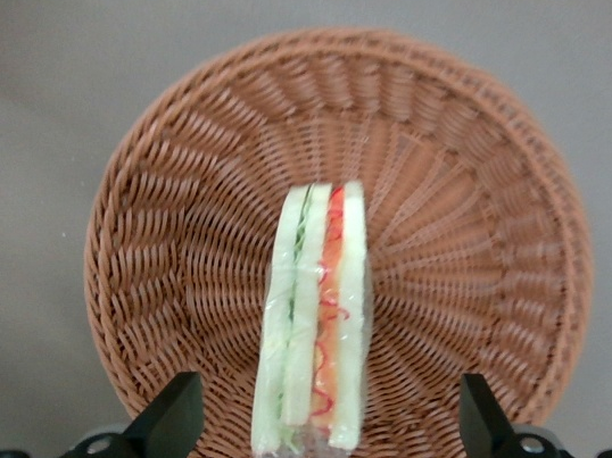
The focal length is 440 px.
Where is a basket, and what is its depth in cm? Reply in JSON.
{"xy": [501, 243], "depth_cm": 28.8}
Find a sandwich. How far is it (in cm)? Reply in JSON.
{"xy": [319, 325], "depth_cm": 21.0}
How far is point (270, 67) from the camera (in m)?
0.241
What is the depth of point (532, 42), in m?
0.288
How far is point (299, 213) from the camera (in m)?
0.247
